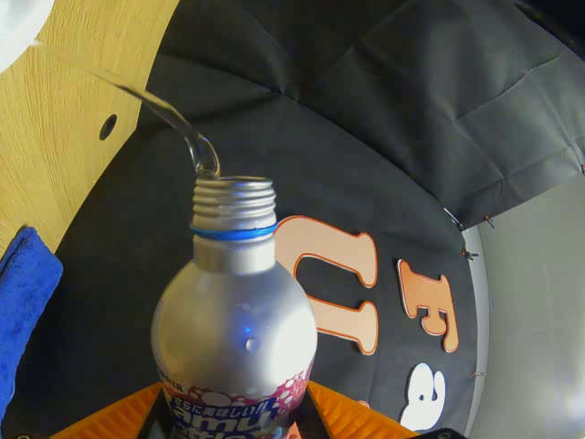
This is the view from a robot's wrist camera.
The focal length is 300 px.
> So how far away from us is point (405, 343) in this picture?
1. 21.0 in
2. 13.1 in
1
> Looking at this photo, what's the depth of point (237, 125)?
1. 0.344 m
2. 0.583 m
2
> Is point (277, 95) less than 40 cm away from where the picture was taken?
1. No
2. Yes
1
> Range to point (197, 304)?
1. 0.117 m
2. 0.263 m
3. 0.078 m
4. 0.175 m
3
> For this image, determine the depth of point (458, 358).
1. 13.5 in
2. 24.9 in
2
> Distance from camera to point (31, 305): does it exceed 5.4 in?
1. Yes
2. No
1
